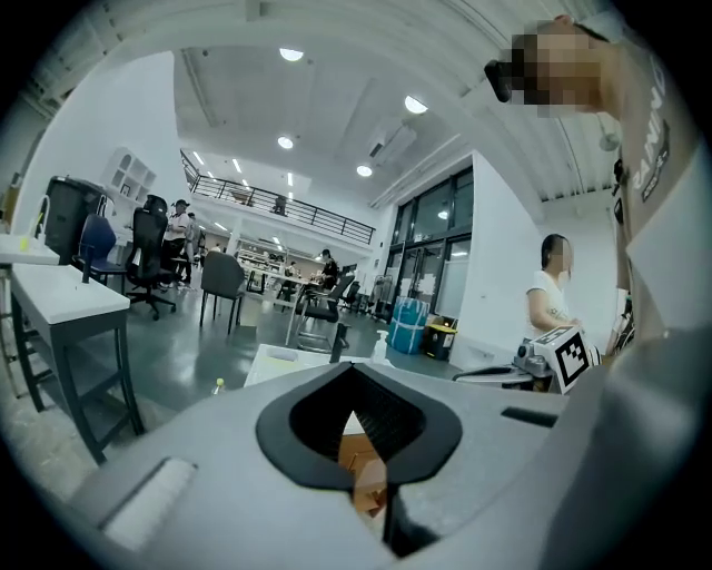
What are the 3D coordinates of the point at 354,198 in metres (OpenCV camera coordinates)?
(0.074, -3.551, 6.692)

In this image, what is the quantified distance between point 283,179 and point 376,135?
497.1cm

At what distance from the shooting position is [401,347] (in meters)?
2.608

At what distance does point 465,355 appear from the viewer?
2.255 meters

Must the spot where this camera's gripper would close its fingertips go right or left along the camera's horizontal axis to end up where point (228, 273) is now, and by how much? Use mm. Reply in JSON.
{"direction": "left", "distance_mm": 1169}

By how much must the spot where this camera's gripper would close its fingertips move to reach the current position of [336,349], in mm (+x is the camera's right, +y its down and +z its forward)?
(-72, 215, 533)

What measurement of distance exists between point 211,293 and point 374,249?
5668 millimetres

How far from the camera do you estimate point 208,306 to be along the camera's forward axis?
200.5 cm

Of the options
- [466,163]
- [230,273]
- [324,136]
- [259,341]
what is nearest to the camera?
[230,273]

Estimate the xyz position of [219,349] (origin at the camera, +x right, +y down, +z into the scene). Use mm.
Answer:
(-1156, 584, 1178)

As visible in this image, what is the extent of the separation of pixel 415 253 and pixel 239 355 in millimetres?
4712

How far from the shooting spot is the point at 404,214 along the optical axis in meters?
5.749

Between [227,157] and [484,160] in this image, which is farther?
[227,157]

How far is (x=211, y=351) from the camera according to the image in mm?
1095

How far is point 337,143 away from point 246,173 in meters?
4.841

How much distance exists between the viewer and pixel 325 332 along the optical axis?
279.7 cm

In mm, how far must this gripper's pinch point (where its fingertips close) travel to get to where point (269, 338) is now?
2025

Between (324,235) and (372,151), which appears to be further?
(324,235)

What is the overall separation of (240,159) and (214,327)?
7.873 metres

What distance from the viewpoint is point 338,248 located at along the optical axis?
644.5cm

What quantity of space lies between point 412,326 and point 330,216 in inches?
212.34

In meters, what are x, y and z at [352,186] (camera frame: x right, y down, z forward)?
(-0.020, -4.061, 6.543)

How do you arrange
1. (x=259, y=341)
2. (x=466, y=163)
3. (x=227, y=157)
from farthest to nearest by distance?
1. (x=227, y=157)
2. (x=466, y=163)
3. (x=259, y=341)

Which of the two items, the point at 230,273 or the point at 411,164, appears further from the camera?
the point at 411,164

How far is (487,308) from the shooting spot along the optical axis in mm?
2199

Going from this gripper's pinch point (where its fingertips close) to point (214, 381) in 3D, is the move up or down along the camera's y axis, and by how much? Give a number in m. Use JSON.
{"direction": "down", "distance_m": 0.591}

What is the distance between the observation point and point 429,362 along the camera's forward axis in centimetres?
234.3
